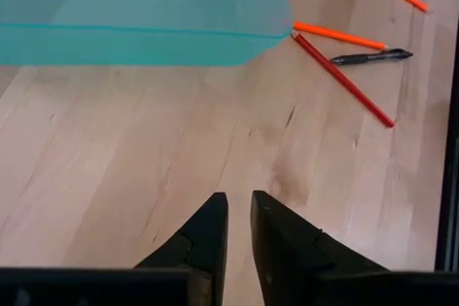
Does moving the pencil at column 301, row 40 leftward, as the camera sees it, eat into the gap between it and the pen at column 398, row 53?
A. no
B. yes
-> A
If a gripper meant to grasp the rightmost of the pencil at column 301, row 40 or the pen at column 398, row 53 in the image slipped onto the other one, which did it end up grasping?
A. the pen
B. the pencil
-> B
